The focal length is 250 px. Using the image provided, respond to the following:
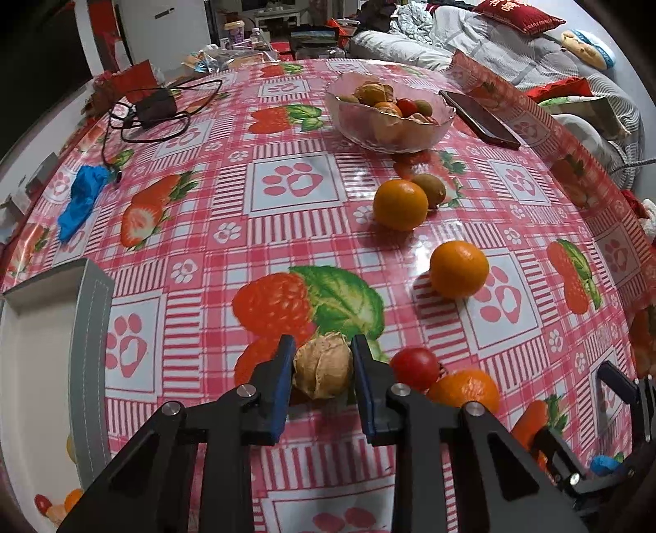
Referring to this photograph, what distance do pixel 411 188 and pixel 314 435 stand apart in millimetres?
147

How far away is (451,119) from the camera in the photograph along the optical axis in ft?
0.555

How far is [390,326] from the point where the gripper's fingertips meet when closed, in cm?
3.9

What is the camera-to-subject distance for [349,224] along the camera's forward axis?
164mm

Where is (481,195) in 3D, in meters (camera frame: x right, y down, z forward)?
(0.143, -0.075, 0.184)

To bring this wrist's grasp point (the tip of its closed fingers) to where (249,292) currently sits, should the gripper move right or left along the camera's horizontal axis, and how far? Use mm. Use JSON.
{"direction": "left", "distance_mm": 41}

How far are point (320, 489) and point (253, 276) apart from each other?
12.5 cm

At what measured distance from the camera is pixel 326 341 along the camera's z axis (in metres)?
0.103

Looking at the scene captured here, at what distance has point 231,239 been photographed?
0.160m

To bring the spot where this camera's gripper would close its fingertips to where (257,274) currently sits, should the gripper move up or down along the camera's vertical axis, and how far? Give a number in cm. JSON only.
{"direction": "up", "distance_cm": 3.8}

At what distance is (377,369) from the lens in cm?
8.6

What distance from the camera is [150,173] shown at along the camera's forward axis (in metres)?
0.205

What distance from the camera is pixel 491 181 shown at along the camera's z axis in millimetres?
196

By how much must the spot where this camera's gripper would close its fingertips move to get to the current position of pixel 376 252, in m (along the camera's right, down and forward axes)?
(0.035, -0.052, 0.023)

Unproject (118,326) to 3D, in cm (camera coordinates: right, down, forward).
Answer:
(-13.9, 3.2, 13.0)

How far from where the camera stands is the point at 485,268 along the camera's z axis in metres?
0.119

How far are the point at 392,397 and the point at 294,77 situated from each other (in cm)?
45.8

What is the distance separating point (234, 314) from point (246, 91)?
360 mm

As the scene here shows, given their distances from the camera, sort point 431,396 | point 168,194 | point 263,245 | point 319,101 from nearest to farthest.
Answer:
point 431,396, point 263,245, point 168,194, point 319,101

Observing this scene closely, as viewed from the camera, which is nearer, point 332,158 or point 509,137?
point 332,158

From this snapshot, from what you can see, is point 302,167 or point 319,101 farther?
point 319,101

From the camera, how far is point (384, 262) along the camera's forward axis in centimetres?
15.1

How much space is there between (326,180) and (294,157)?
0.145 ft

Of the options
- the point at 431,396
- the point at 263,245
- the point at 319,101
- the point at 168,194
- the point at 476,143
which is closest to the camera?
the point at 431,396

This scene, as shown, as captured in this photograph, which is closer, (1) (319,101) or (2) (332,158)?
(2) (332,158)

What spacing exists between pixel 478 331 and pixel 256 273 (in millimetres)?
139

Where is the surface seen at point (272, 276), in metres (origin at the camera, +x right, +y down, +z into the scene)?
(-0.029, -0.002, 0.146)
